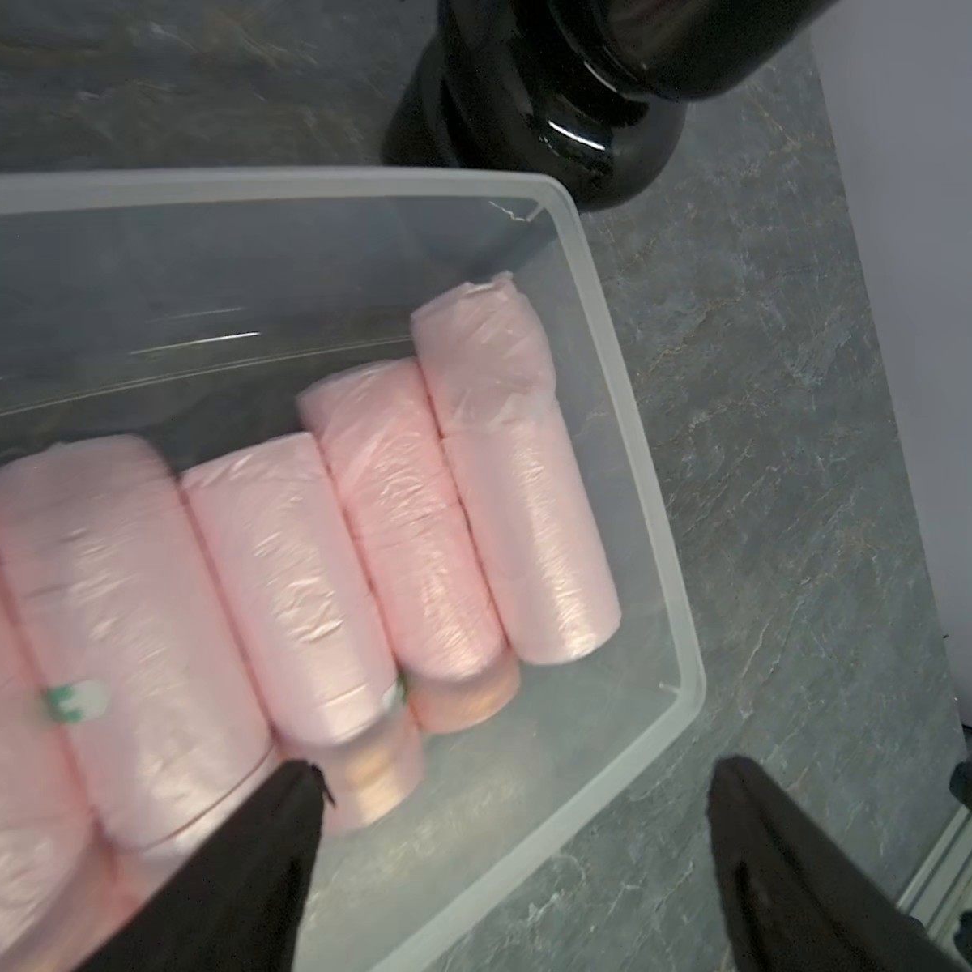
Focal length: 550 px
I'm curious how long the pink roll at (481, 342) is. Report lengths in millimetres. No need to be exact. Return JSON.

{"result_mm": 130}

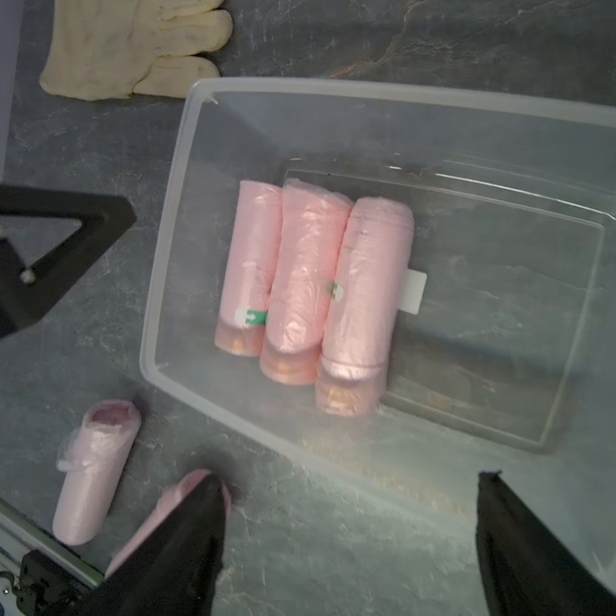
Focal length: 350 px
I'm curious how long the roll at (373, 260) is. Report lengths in millimetres. No need to be exact. Return JSON.

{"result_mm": 134}

